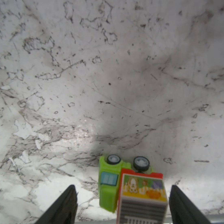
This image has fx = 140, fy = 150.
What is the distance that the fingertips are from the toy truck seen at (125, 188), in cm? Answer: 1.4 centimetres
